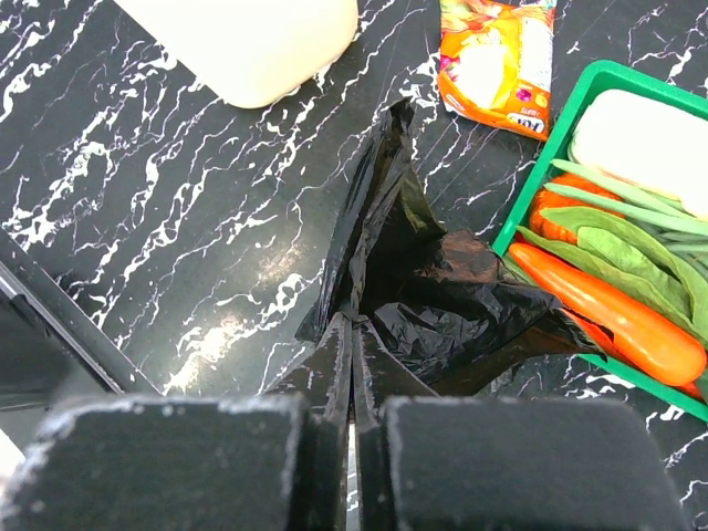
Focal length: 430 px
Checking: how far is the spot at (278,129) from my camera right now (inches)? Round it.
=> 19 in
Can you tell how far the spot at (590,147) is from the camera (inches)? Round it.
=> 15 in
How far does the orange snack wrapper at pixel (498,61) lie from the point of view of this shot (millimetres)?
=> 410 mm
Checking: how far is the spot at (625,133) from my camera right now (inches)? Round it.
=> 15 in
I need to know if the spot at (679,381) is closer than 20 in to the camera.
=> yes
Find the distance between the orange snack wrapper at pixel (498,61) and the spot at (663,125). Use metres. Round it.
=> 0.15 m
